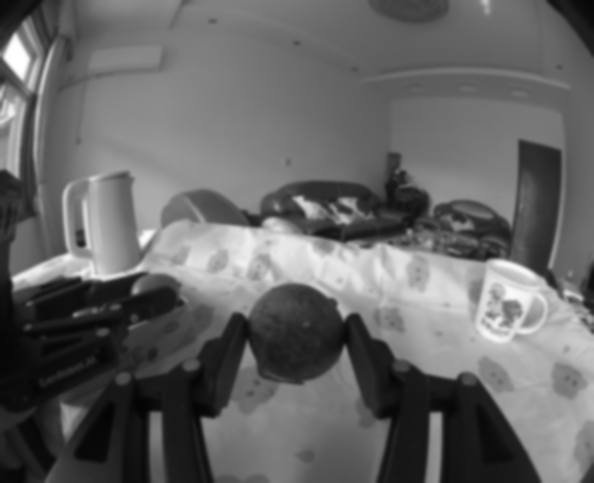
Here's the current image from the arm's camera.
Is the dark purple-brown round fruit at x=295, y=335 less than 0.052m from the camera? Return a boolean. false
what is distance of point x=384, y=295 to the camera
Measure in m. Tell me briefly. 0.365m, roughly.
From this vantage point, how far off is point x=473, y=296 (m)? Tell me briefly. I'd say 0.312m.
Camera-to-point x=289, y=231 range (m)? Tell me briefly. About 1.542m.
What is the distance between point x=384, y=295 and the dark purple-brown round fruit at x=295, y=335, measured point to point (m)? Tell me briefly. Best guess: 0.310m.
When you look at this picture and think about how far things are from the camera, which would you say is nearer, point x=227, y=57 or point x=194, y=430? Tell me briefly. Point x=194, y=430 is the nearer one.
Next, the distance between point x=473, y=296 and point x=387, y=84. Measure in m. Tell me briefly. It comes to 4.471m.
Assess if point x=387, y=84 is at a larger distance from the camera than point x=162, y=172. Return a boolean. true
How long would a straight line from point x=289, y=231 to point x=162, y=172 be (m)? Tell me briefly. Roughly 1.577m in a straight line.
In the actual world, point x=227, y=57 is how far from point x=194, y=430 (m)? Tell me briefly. Somewhere around 3.191m.
